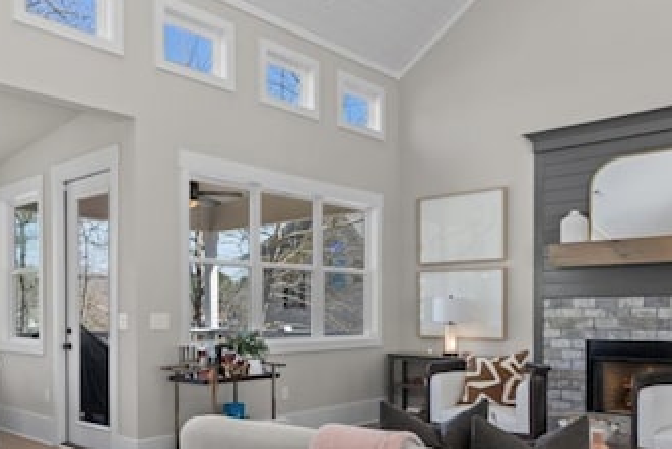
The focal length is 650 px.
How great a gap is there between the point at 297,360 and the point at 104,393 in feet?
5.94

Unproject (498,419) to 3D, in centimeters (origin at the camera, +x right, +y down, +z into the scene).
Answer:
(120, 147, 491)

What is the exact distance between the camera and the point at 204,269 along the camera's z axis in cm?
538

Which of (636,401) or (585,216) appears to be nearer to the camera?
(636,401)

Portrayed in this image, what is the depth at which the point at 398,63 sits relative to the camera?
293 inches

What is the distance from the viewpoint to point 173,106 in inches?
200

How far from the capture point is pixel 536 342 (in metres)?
6.36

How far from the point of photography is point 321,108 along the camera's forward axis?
656 centimetres

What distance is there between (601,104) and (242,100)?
3.23 metres

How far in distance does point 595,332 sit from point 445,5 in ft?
11.6

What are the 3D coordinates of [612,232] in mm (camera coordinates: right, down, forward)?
(2384, 97, 6048)

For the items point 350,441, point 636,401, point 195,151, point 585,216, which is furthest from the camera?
point 585,216

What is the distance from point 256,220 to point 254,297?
698mm

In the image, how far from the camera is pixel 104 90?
181 inches

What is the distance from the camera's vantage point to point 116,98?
4.67 meters

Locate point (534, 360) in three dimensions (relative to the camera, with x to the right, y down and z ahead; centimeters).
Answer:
(186, 131, 633)

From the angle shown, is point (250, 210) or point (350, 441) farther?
point (250, 210)

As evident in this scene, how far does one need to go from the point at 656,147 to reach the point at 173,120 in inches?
161

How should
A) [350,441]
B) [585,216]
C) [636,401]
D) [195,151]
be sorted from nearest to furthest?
[350,441] < [636,401] < [195,151] < [585,216]

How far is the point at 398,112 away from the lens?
24.8 ft

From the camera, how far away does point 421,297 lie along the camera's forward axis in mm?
7120

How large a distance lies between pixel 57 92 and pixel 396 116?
415 centimetres
